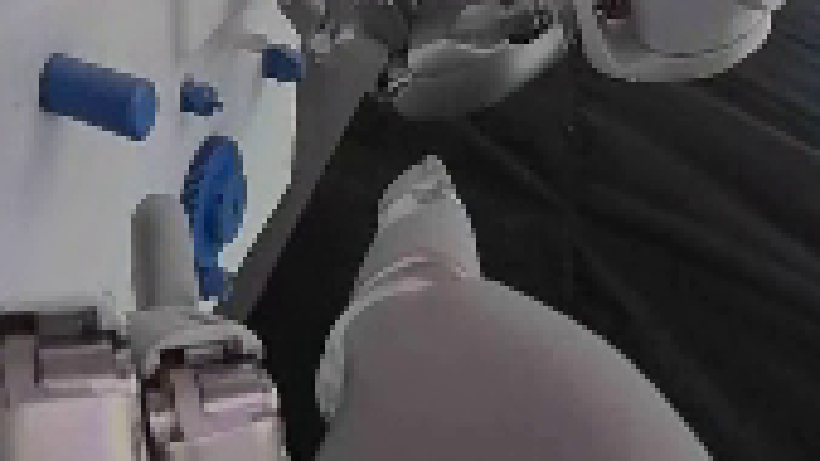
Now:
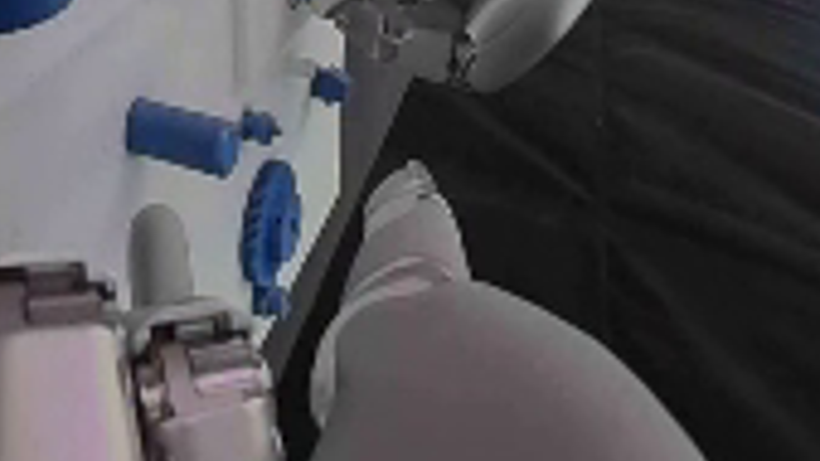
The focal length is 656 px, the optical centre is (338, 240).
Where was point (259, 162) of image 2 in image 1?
[201, 136]
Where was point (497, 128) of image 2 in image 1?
[468, 129]
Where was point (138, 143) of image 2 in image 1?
[54, 101]
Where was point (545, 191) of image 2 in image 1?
[513, 193]
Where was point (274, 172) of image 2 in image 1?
[217, 148]
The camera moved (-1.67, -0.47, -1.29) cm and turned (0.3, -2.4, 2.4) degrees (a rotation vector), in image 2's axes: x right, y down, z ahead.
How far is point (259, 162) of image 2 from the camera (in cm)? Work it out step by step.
Same point in image 1: (201, 136)
Lens distortion: too large to triangulate
Depth by eye ≈ 35.1 cm
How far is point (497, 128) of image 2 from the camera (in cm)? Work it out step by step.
Same point in image 1: (468, 129)
Lens distortion: too large to triangulate
Depth by eye ≈ 131.2 cm
